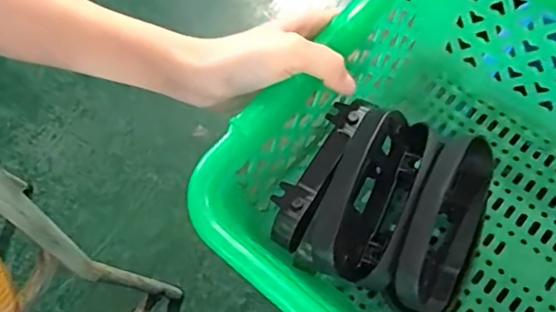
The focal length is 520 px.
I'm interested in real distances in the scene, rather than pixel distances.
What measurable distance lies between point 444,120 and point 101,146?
2.643ft

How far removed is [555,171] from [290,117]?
196 mm

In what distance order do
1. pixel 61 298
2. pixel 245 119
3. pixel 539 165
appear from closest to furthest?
pixel 245 119 < pixel 539 165 < pixel 61 298

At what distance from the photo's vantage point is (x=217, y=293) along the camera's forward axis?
3.098 feet

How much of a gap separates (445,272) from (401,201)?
6.2cm

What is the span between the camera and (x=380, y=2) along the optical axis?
34.2 cm

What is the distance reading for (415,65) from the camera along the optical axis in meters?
0.42

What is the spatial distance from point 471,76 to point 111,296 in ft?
2.44

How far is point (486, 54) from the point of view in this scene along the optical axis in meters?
0.39

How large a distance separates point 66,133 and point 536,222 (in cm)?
93.0

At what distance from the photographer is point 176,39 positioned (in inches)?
12.73

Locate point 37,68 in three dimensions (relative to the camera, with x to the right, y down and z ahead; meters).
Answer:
(-0.510, -0.185, 1.102)

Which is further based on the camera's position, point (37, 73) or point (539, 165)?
point (37, 73)

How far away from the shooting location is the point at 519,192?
365 millimetres

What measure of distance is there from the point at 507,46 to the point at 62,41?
300mm

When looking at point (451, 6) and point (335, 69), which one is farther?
point (451, 6)

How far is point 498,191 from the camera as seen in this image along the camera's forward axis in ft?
1.21

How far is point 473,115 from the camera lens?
1.299 feet

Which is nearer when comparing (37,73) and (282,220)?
(282,220)

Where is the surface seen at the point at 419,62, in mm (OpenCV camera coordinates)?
(111, -73, 416)

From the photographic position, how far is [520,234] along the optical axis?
13.89 inches

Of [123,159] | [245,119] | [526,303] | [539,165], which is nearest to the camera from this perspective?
[245,119]

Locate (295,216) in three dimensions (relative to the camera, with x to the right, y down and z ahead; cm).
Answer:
(1.1, 3.8, 32.4)
